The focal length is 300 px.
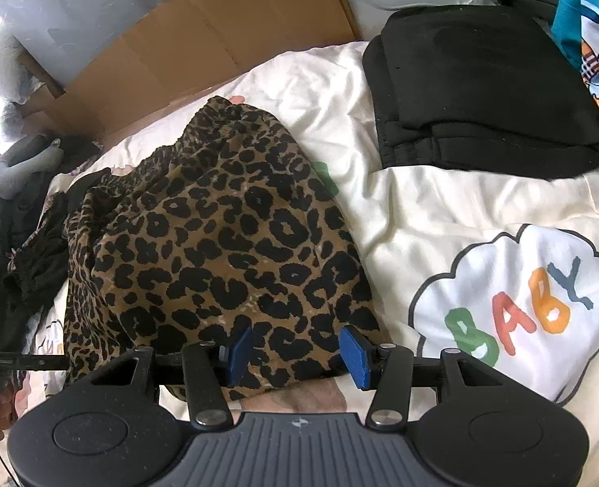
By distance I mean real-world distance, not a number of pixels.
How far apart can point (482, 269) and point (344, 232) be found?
0.102m

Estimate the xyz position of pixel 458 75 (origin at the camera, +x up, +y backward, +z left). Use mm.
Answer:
(157, -214, -145)

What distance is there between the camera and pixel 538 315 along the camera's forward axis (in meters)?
0.145

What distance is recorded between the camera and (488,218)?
0.646 ft

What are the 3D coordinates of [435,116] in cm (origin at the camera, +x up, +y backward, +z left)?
(10.6, -21.2, -11.2)

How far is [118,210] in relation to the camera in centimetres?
31.2

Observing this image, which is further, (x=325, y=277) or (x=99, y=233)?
(x=99, y=233)

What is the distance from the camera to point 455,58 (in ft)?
0.733

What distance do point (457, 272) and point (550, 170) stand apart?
127 millimetres

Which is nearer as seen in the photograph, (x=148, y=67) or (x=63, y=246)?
(x=63, y=246)

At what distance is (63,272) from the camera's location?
0.400m

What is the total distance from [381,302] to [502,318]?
0.284 ft

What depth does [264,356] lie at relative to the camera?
197 mm

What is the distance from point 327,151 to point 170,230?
0.162 m

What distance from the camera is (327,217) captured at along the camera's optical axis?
21.8 centimetres

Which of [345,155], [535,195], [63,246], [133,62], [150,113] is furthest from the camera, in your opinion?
[150,113]

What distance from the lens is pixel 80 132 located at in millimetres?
722

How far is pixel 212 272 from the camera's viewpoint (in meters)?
0.229

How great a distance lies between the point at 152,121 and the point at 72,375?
56.2 centimetres

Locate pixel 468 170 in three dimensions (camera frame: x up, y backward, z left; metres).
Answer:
(0.062, -0.213, -0.139)

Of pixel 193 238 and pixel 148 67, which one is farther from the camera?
pixel 148 67

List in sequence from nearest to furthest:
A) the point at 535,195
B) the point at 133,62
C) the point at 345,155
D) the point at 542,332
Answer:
the point at 542,332 → the point at 535,195 → the point at 345,155 → the point at 133,62

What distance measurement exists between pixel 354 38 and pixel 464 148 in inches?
12.73
